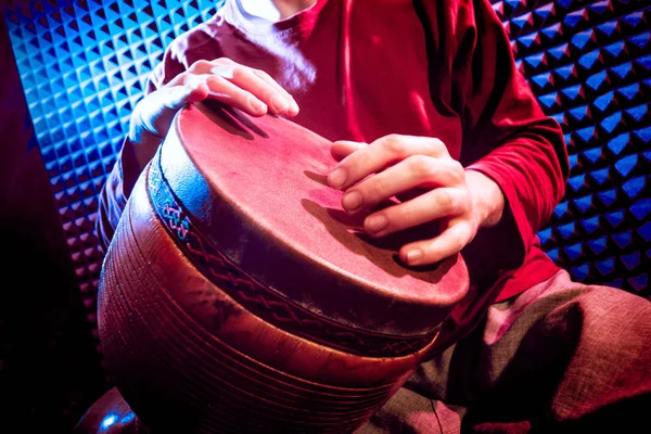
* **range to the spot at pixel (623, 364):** 37.8 centimetres
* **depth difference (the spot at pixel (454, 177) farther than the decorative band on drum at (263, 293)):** 7.2 centimetres
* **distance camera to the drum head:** 30.9 centimetres
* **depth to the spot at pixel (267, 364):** 30.2 centimetres
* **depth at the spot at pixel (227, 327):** 29.9 centimetres
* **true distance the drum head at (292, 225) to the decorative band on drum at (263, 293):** 5.8 centimetres
